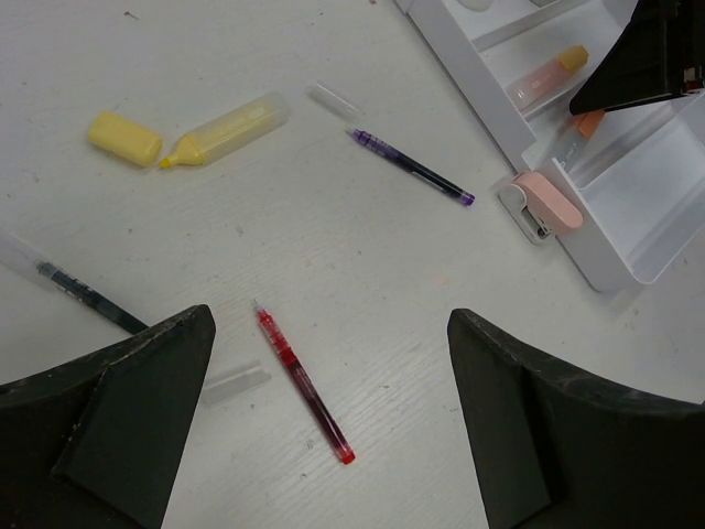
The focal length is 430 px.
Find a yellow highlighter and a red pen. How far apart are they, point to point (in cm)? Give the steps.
Yellow highlighter: pixel (231, 131), depth ≈ 30.6 cm
Red pen: pixel (297, 374), depth ≈ 28.5 cm
Gap across the image ≈ 17.4 cm
Depth gap = 30.6 − 28.5 = 2.1 cm
Total distance = √(gap across the image² + depth gap²) = √(17.4² + 2.1²) = 17.5 cm
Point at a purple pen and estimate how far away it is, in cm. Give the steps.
Pixel: (364, 138)
Edge pixels: (347, 128), (472, 202)
Size in the image = √((472 − 347)² + (202 − 128)²) = 145 px
True size ≈ 12.1 cm
Depth = focal length × true size / size in the image = 430 × 12.1 / 145 = 35.9 cm
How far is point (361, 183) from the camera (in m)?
0.341
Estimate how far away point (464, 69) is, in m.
0.387
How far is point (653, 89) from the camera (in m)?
0.342
